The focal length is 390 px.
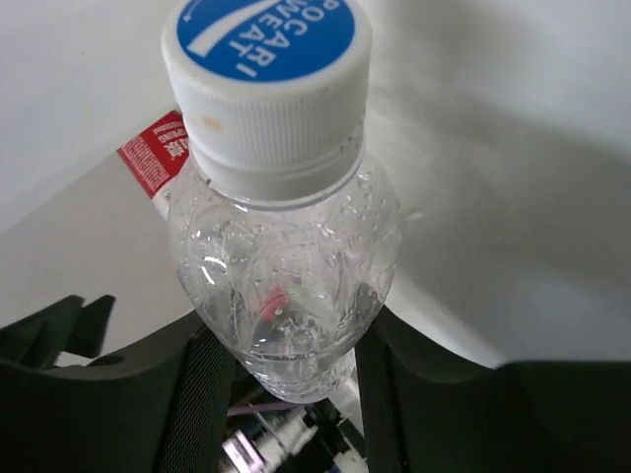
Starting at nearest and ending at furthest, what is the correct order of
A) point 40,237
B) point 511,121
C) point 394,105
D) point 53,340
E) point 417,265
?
point 511,121 → point 394,105 → point 417,265 → point 53,340 → point 40,237

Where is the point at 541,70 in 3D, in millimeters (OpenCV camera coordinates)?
(37, -28, 62)

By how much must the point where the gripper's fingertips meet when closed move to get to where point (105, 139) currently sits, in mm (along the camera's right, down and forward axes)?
(-102, -70, 47)

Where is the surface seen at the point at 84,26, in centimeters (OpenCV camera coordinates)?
(-9.3, -8.7, 15.4)

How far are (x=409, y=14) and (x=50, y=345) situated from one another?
0.43m

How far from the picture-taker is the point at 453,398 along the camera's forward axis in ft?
0.15

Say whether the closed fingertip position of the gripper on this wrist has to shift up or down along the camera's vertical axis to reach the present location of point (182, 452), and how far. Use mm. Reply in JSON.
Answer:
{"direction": "down", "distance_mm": 25}

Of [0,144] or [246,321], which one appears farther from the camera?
[0,144]

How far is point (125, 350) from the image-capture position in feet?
0.26

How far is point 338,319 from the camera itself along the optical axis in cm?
9.1

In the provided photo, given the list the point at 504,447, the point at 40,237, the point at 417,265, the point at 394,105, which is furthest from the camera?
the point at 40,237

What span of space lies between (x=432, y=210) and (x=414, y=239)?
21 mm

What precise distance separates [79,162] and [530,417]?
0.724ft

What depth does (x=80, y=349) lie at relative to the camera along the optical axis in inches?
18.29

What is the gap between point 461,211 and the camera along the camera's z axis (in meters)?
0.10

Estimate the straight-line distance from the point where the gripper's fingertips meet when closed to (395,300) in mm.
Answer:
54

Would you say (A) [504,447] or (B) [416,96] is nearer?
(A) [504,447]

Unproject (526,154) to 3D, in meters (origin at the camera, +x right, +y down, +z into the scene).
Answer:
(0.040, -0.017, 0.073)

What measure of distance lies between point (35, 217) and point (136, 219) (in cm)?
15.6

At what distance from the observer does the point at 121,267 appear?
745 mm

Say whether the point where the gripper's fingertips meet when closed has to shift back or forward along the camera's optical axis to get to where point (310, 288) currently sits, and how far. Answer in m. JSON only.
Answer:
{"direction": "back", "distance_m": 0.064}

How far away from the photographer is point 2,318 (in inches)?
25.67

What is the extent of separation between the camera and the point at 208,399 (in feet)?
0.30

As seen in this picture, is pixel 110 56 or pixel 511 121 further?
pixel 110 56

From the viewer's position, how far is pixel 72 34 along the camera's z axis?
0.15 m

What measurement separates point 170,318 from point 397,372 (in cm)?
90.0
